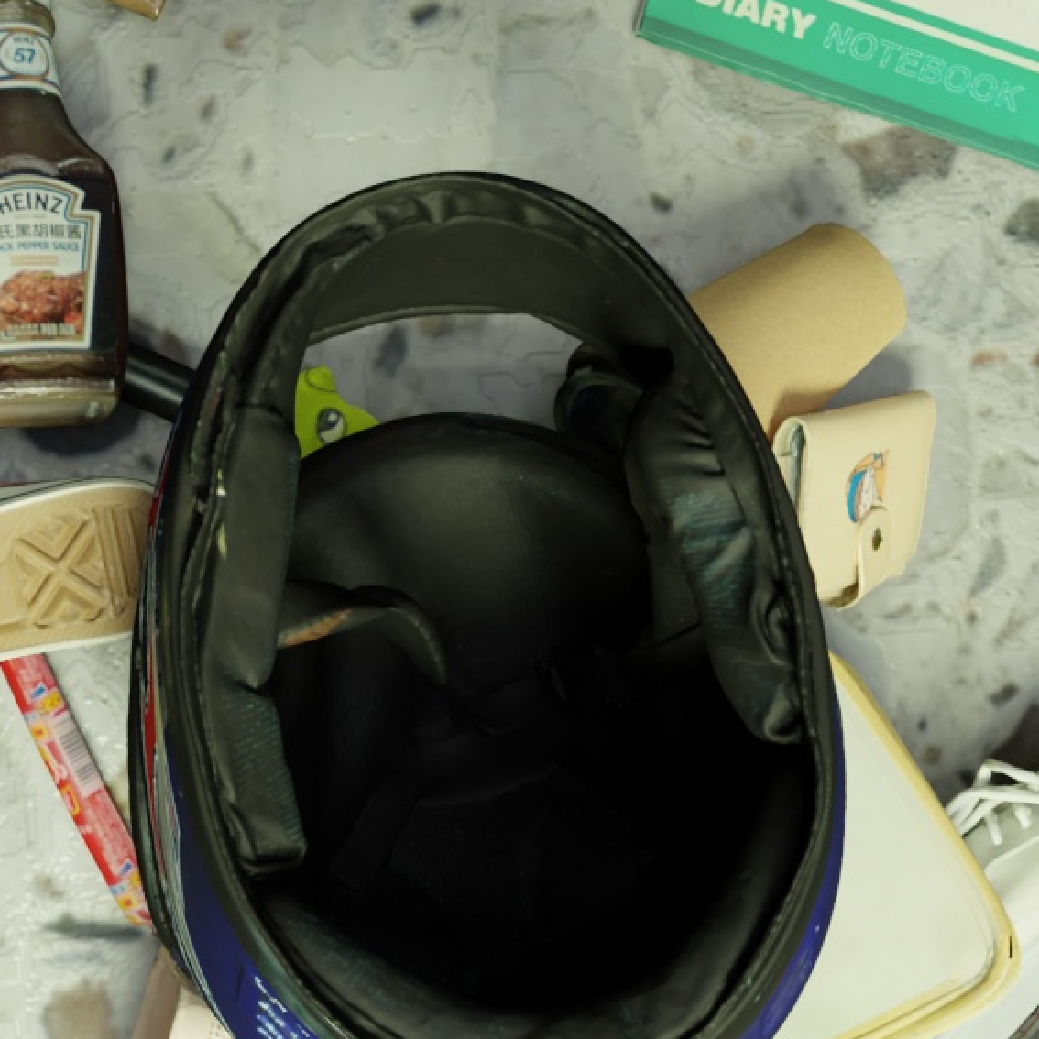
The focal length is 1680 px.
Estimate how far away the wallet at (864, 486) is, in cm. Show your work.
Edge pixels: (853, 404), (853, 605)
True size parallel to the image plane ~ 8.4 cm
Apparent size = 605 - 404 = 201 px
Depth = focal length * true size / apparent size = 1680 * 8.4 / 201 = 70.2 cm
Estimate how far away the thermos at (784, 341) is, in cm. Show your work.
Edge pixels: (728, 364), (893, 270)
True size parallel to the image plane ~ 8.0 cm
Apparent size = sqrt((893 - 728)**2 + (364 - 270)**2) = 190 px
Depth = focal length * true size / apparent size = 1680 * 8.0 / 190 = 70.7 cm
